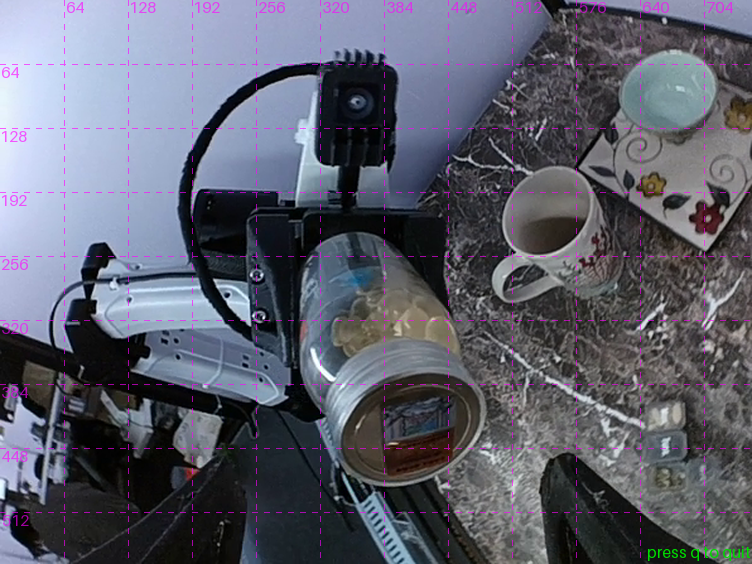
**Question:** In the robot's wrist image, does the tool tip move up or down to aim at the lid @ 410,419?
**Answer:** Up

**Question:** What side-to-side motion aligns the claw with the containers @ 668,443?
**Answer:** 24.9 centimetres right

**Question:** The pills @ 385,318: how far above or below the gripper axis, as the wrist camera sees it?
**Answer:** 2.1 centimetres up

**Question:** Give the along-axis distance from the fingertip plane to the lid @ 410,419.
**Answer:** 0.9 centimetres

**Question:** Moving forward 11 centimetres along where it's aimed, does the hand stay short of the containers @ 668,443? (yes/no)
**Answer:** Yes

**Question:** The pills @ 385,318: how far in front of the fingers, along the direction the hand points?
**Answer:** 3.9 centimetres

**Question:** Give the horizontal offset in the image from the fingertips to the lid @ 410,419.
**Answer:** 0.4 centimetres right

